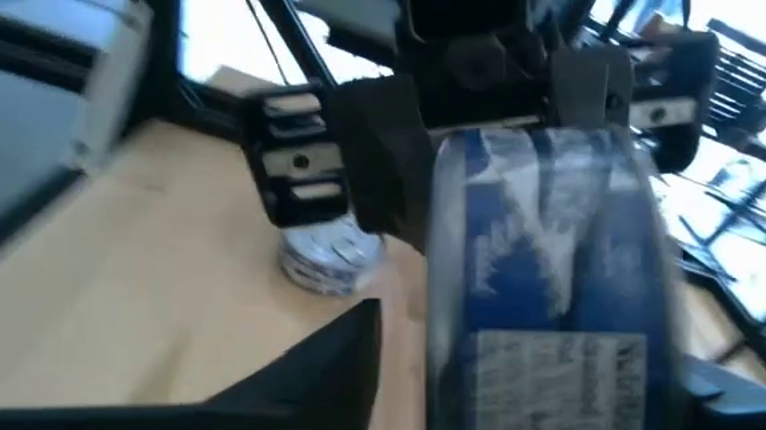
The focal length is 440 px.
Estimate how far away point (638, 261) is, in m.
0.063
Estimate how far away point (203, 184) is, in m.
0.375
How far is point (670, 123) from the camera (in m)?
0.170
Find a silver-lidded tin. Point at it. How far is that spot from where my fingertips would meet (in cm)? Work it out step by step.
Where the fingertips would meet: pixel (478, 316), depth ≈ 10.9 cm
Silver-lidded tin: pixel (330, 254), depth ≈ 33.0 cm
Forward = object depth − fingertip depth = 33.0 − 10.9 = 22.1 cm
Right of the fingertips ≈ -9.1 cm
Down from the fingertips ≈ -0.9 cm
Distance = √(forward² + right² + down²) = √(22.1² + (-9.1)² + (-0.9)²) = 23.9 cm
